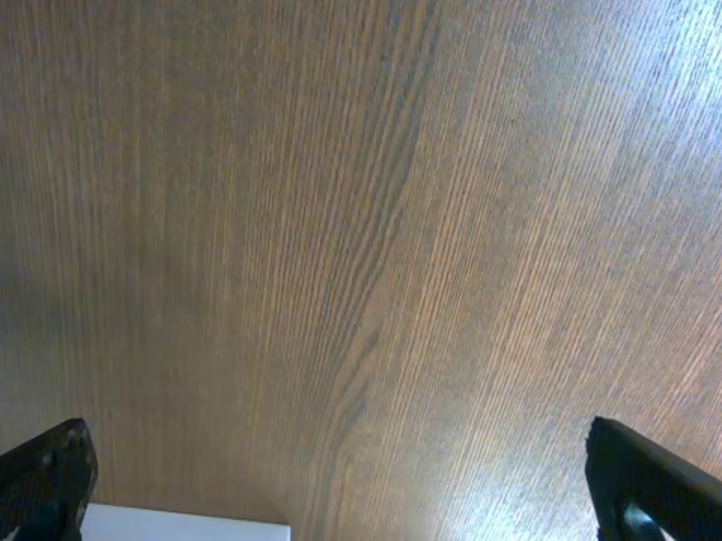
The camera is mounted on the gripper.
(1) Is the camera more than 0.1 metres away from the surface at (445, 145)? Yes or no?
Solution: Yes
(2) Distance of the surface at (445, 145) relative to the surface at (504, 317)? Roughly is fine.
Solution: 0.11 metres
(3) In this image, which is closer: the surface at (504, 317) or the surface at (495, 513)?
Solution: The surface at (504, 317)
